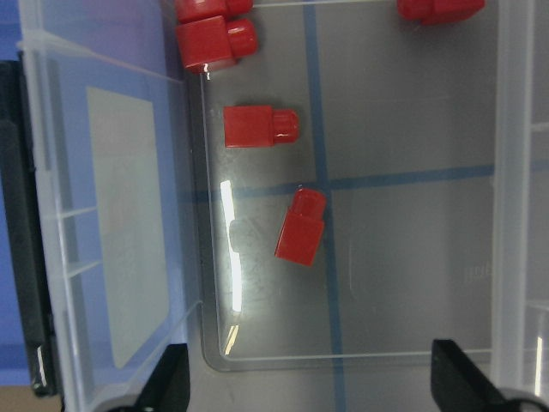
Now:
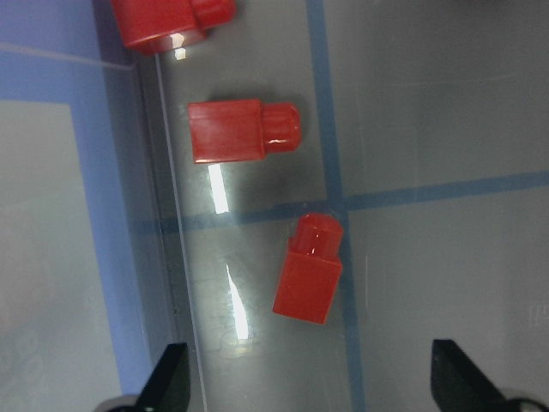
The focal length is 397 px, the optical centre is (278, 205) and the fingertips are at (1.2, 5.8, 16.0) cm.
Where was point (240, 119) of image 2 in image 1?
[257, 118]
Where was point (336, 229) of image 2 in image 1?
[321, 198]
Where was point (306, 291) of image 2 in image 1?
[299, 241]
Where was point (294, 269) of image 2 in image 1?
[291, 224]
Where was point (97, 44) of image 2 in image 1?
[164, 65]
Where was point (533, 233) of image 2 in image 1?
[466, 212]
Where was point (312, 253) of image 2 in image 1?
[304, 214]
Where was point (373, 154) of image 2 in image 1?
[350, 149]
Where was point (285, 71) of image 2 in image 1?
[289, 88]
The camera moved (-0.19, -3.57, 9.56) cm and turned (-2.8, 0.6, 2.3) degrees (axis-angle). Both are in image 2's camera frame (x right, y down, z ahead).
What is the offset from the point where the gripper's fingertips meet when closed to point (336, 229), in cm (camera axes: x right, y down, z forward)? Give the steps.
Same point in image 1: (321, 198)
Lens distortion: small
With the camera's turn undone = (321, 198) rotated by (2.8, -0.6, -2.3) degrees = (316, 177)
Disparity in y = 177 - 229 = -52 px
Pixels from centre = 177 - 205 = -28 px
Depth = (focal length * move down - pixels from centre * move ahead) / disparity = (397 * (-3.57) - (-28) * 9.56) / (-52) = (-1417.29 - (-267.68)) / (-52) = -1149.61 / (-52) = 22.1 cm
Right of the camera = (x - centre x) * depth / focal length = (336 - 278) * 22.1 / 397 = 3.2 cm
Down from the camera = (y - centre y) * depth / focal length = (229 - 205) * 22.1 / 397 = 1.3 cm
Offset = (right, down, depth) - fingertips = (3.2, 1.3, 22.1) - (1.2, 5.8, 16.0) = (2.0, -4.5, 6.1) cm
Would closing now pinch that exact spot? no
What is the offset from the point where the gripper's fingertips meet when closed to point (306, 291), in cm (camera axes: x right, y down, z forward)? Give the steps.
Same point in image 1: (299, 241)
Lens distortion: small
With the camera's turn undone = (299, 241) rotated by (2.8, -0.6, -2.3) degrees = (296, 221)
Disparity in y = 221 - 291 = -70 px
Pixels from centre = 221 - 205 = 16 px
Depth = (focal length * move down - pixels from centre * move ahead) / disparity = (397 * (-3.57) - 16 * 9.56) / (-70) = (-1417.29 - 152.96) / (-70) = -1570.25 / (-70) = 22.4 cm
Right of the camera = (x - centre x) * depth / focal length = (306 - 278) * 22.4 / 397 = 1.6 cm
Down from the camera = (y - centre y) * depth / focal length = (291 - 205) * 22.4 / 397 = 4.9 cm
Offset = (right, down, depth) - fingertips = (1.6, 4.9, 22.4) - (1.2, 5.8, 16.0) = (0.4, -0.9, 6.4) cm
Would closing now pinch that exact spot? no
